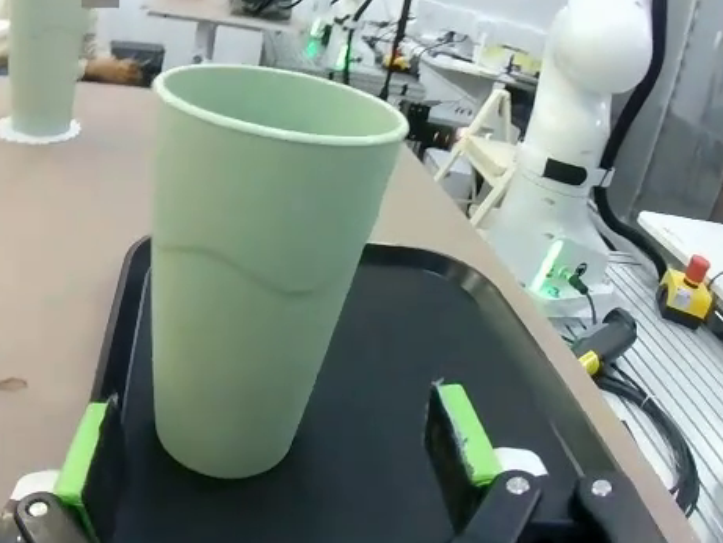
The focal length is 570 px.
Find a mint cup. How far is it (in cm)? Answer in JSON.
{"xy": [276, 162], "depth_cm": 15.5}
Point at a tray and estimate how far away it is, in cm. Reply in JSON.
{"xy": [348, 509], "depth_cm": 22.2}
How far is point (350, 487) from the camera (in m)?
0.23
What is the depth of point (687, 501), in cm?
39.5
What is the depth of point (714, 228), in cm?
95.6
